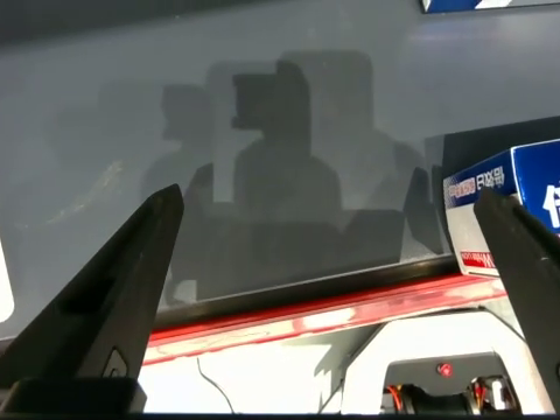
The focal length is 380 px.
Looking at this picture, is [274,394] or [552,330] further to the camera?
[274,394]

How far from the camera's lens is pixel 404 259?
167 millimetres

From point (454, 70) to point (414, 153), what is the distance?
46 mm

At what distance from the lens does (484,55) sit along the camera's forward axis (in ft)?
0.577

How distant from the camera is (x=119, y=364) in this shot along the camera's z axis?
86 millimetres

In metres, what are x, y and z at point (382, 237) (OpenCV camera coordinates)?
(0.047, 0.012, 0.169)

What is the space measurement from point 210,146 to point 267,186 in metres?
0.033

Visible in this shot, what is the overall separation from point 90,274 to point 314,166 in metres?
0.111

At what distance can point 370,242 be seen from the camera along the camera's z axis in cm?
17.0

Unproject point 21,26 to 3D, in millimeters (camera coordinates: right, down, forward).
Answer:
(-125, -89, 193)

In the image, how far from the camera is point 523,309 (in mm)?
95

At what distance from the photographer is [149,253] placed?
105 millimetres

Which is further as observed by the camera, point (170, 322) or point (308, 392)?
point (308, 392)

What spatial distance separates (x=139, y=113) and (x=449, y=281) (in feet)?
0.540

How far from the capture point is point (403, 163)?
173mm

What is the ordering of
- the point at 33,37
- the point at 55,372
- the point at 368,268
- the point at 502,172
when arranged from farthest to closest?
the point at 33,37
the point at 368,268
the point at 502,172
the point at 55,372

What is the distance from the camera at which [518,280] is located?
97 millimetres

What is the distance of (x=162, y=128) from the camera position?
0.183m

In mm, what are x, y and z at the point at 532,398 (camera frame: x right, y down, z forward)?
(549, 410, 778)

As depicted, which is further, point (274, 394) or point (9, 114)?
point (274, 394)

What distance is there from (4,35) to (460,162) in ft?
0.745

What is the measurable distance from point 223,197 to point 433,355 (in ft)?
2.495

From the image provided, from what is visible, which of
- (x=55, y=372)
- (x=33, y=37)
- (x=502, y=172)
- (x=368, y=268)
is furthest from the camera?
(x=33, y=37)
